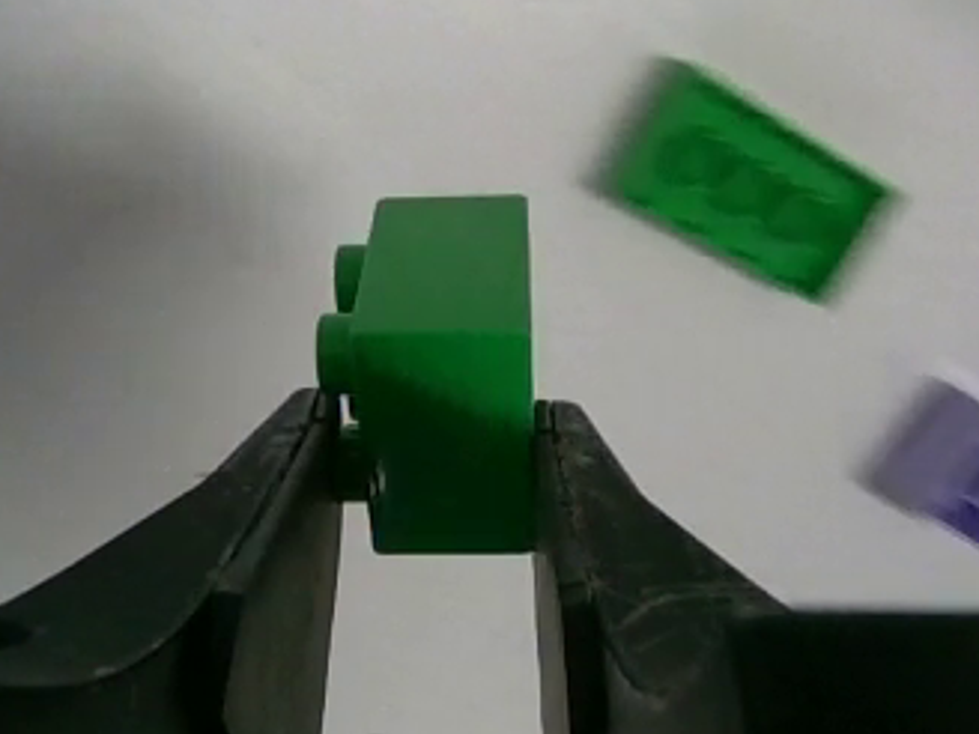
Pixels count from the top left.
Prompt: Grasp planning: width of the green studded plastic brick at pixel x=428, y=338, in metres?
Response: 0.023

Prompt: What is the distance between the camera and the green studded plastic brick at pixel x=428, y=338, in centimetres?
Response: 12.5

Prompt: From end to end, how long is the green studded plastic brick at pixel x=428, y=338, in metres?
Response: 0.045

